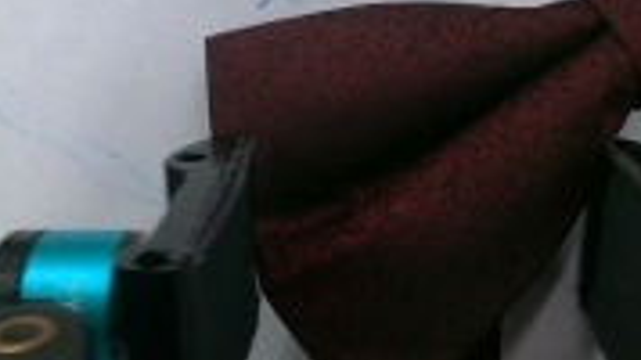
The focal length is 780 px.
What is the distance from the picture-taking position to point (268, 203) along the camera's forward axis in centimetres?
9.8

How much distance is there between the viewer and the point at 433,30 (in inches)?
3.51

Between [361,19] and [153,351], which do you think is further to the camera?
[361,19]

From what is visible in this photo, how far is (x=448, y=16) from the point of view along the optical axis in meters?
0.090

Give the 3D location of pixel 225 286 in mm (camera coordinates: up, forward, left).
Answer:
(-11, 80, 10)

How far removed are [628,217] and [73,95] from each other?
0.293ft

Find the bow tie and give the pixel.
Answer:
(430, 138)

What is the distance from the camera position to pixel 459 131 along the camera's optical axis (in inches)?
3.46

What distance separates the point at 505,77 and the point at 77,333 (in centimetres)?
5.1

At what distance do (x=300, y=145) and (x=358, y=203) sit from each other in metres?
0.010

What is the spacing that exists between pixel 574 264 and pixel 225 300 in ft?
0.178

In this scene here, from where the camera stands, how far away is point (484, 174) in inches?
3.32

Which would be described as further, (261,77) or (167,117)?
(167,117)

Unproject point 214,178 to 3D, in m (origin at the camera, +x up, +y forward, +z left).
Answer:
(0.000, 0.086, 0.011)

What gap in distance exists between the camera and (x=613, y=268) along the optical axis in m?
0.085

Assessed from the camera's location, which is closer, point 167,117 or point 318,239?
point 318,239

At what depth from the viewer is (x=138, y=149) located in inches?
4.97

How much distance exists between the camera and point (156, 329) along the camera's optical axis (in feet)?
0.228
